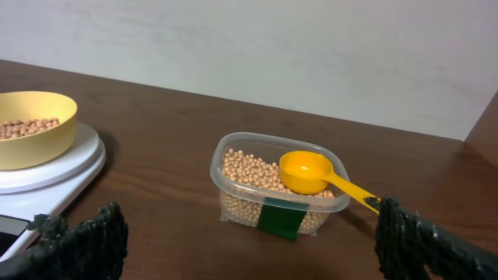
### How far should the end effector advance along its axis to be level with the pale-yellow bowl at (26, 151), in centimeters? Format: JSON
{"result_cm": 14.9}

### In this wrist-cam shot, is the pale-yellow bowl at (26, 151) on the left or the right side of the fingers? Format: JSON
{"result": "left"}

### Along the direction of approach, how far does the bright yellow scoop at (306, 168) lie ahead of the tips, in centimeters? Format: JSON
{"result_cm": 20.8}

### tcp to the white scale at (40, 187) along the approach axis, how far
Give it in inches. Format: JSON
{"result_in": 6.0}

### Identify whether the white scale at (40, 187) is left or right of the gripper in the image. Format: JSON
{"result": "left"}

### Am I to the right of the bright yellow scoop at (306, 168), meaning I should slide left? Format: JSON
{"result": false}

